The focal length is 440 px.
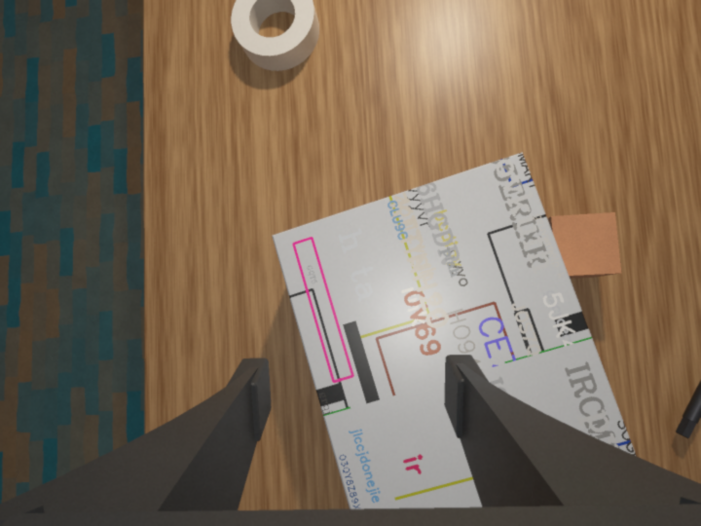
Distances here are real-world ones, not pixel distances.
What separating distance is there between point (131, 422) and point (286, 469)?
1.194 m

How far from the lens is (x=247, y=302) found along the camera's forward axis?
0.976 feet

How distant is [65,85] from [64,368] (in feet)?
2.933

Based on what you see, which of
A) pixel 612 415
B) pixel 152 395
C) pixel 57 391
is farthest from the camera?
pixel 57 391

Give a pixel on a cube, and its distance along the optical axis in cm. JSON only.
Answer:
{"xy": [587, 244], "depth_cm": 24.2}

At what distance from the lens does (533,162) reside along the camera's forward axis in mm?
283

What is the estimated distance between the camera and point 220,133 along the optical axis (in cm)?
31.2

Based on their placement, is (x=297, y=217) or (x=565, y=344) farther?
(x=297, y=217)

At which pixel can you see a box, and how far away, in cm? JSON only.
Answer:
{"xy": [427, 307], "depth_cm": 22.1}

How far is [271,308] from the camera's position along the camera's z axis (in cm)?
29.5

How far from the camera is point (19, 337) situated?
1338 mm

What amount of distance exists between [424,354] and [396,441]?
45 mm

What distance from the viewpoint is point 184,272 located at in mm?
305

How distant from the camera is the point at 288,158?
304 mm

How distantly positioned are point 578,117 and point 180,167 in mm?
272

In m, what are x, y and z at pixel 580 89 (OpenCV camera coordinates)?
(0.149, -0.113, 0.284)

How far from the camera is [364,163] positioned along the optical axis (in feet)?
0.974

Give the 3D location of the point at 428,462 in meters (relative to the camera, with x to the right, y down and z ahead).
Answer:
(0.038, 0.097, 0.213)

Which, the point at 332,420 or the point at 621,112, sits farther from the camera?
the point at 621,112
